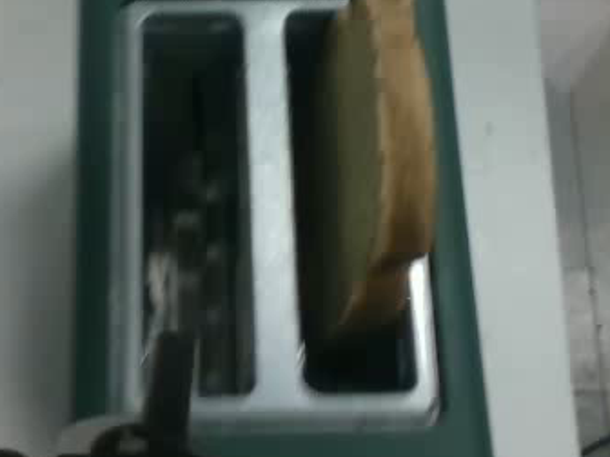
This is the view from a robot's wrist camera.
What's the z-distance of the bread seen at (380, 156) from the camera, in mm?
296
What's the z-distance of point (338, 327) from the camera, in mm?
353
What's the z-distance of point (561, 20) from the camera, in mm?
1189
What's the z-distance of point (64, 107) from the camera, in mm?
530
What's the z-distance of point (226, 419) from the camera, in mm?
324
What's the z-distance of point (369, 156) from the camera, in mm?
306
